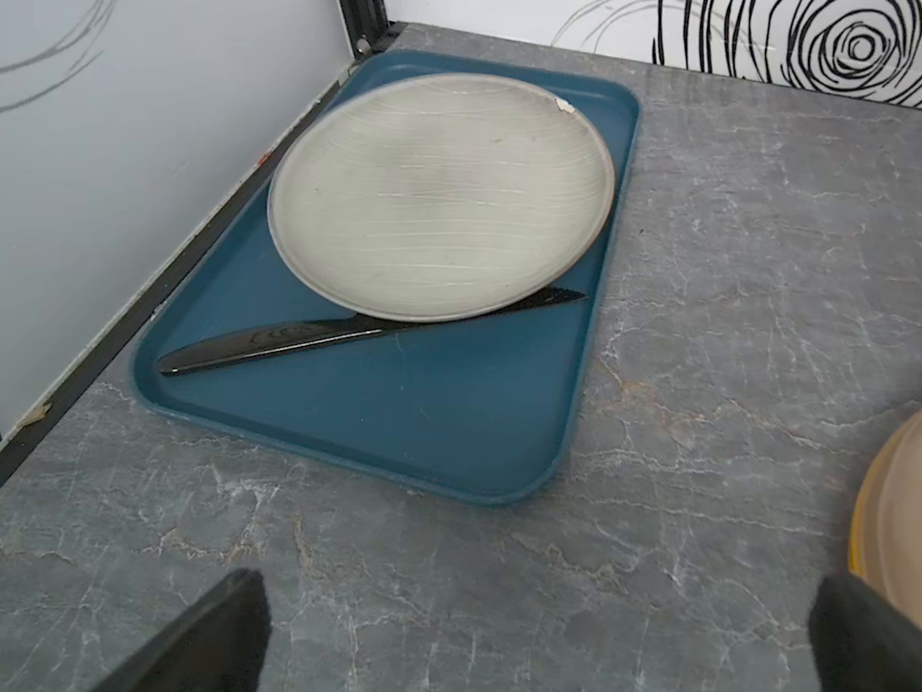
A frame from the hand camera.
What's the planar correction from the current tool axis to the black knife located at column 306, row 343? 12.1 cm to the left / 7.6 cm down
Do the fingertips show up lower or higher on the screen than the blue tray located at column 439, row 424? lower
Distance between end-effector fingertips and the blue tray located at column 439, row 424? ~18.2 cm
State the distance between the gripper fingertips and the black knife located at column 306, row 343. ~23.1 cm
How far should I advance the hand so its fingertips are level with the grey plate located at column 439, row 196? ~26.9 cm
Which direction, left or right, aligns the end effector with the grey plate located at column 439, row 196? left
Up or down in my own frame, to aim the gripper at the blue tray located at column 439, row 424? down
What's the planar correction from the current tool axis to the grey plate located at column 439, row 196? 6.4 cm to the left / 3.3 cm down
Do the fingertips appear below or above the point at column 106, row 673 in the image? above
